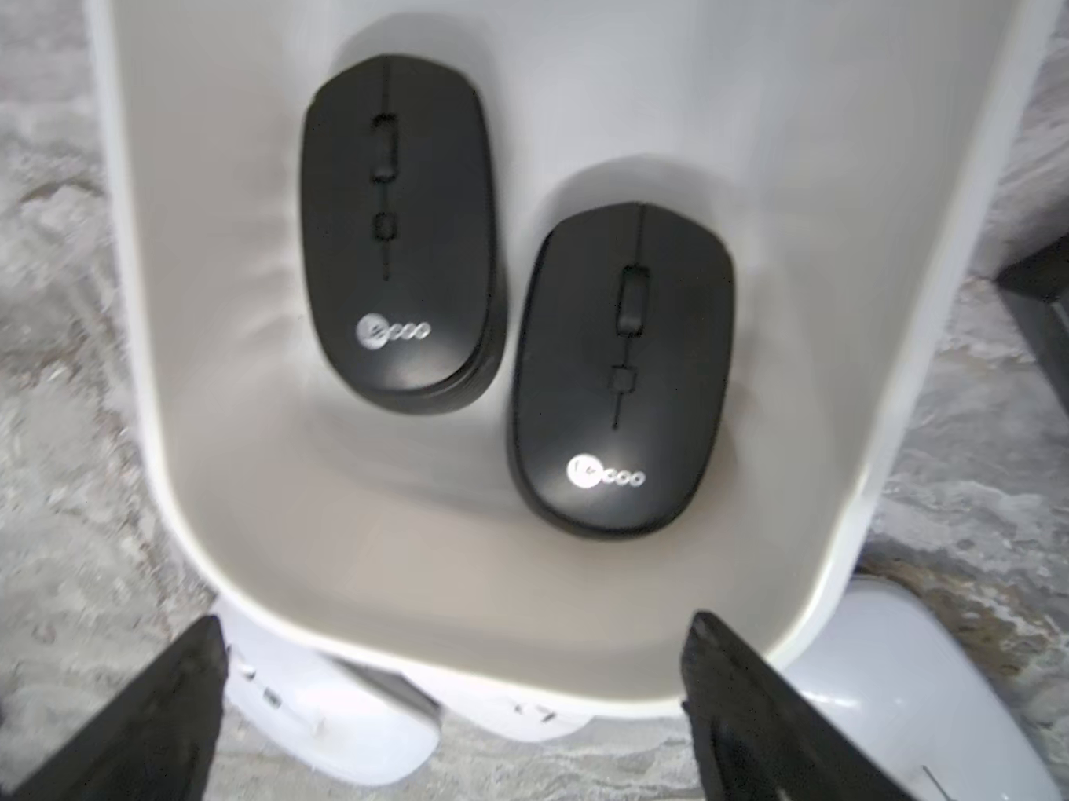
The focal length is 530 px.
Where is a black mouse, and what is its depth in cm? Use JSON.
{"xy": [627, 328], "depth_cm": 14.2}
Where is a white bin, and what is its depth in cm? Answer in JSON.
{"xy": [758, 56], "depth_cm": 14.3}
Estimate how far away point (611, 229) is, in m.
0.145
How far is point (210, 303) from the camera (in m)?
0.148
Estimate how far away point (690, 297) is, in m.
0.141
